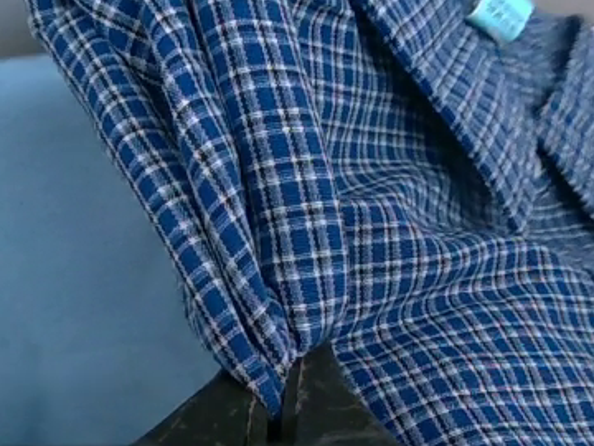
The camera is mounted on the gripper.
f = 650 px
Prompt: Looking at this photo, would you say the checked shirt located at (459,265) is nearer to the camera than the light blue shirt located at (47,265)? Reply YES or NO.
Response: YES

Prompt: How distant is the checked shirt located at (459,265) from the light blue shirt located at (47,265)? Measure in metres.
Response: 0.176 m

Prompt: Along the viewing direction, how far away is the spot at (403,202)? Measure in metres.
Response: 0.169 m

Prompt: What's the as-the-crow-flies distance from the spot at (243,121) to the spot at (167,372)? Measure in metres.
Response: 0.166 m

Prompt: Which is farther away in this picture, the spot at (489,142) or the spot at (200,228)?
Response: The spot at (489,142)

